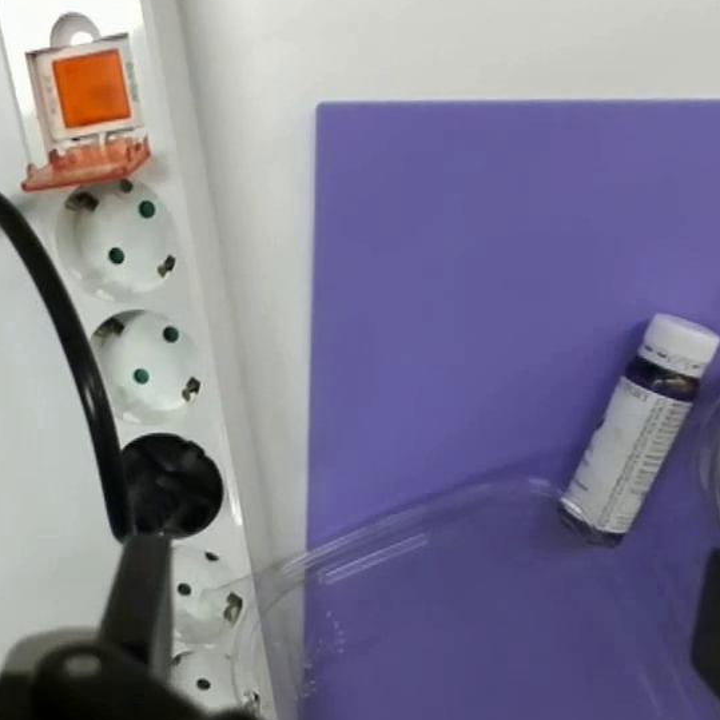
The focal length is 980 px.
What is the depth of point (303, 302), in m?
0.34
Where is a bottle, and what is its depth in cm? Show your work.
Position in the image: (652, 402)
Opposite edges: (585, 533), (690, 322)
Size in pixels = sqrt((690 - 585)**2 + (533 - 322)**2) = 236 px
Actual size ~ 7.7 cm
Depth = focal length * actual size / size in pixels = 980 * 7.7 / 236 = 32.0 cm
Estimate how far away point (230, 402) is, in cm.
33.6
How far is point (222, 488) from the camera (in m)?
0.34
